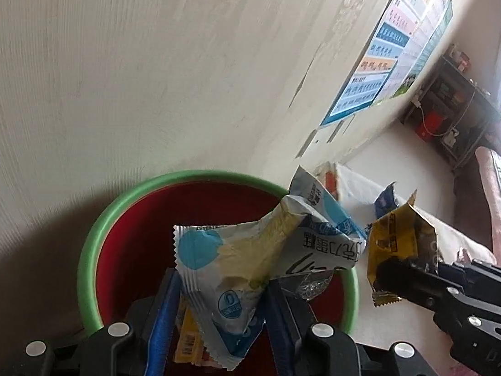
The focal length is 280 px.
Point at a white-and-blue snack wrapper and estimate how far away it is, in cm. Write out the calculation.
Position in the image: (225, 267)
Edge pixels: (191, 308), (327, 191)
Size in the image = √((327 − 191)² + (308 − 191)²) = 179 px
True size ≈ 7.5 cm
Depth = focal length × true size / size in the image = 280 × 7.5 / 179 = 11.7 cm
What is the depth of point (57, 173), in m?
0.202
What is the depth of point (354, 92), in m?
0.577
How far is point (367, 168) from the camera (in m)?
1.292
